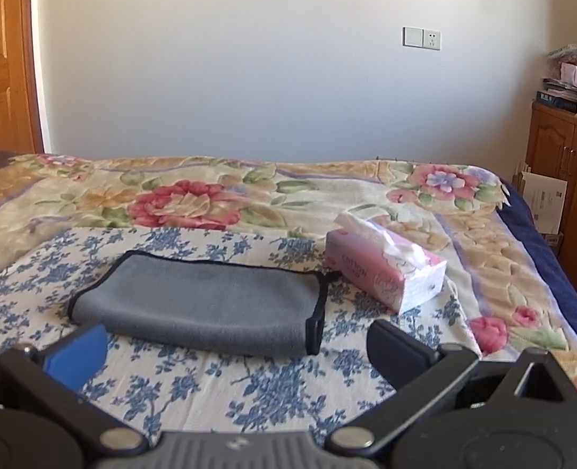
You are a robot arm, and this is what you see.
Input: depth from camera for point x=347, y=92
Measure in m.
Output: 1.65
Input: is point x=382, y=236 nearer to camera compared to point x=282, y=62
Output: yes
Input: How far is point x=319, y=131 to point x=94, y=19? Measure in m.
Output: 1.25
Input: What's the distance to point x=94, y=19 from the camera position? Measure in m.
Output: 1.56
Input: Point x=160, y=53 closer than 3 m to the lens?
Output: yes
